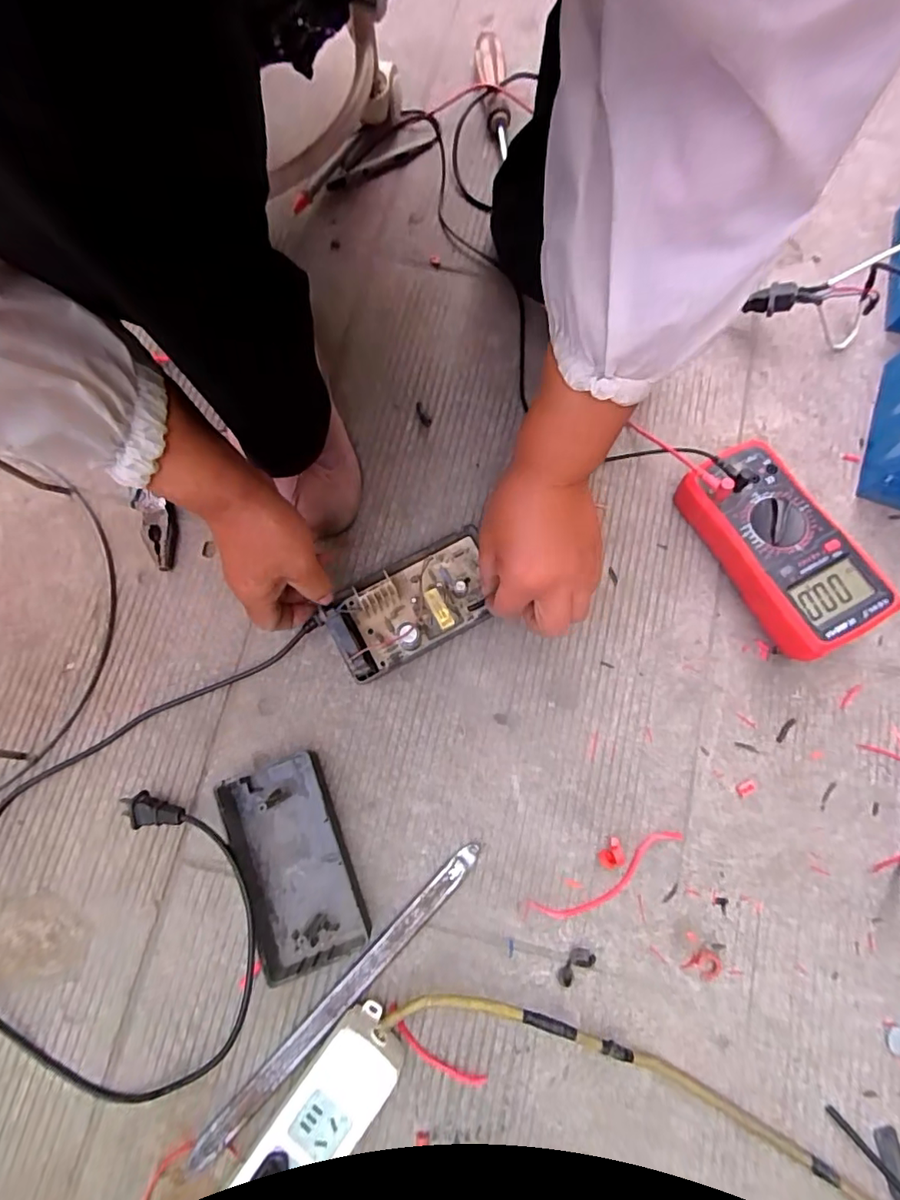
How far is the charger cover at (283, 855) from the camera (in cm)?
41.5
